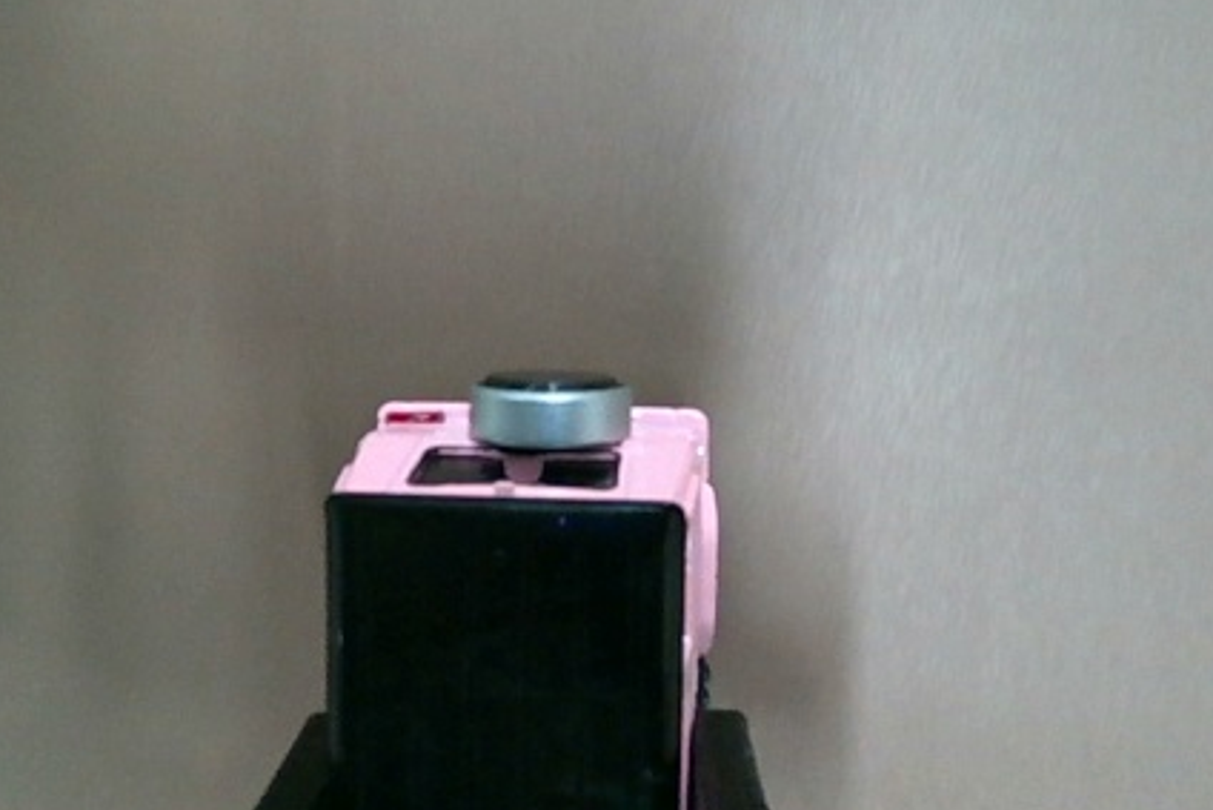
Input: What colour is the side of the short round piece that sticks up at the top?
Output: Silver
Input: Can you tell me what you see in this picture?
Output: A pink object with a dark front panel and a round silver piece on top sits between two black gripper jaws, against a plain grey-beige background.
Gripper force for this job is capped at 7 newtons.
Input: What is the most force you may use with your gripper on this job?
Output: I may use at most 7 newtons.
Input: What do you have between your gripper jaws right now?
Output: A pink and black object
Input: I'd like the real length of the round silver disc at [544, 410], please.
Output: Roughly 1.9 centimeters at its longest.
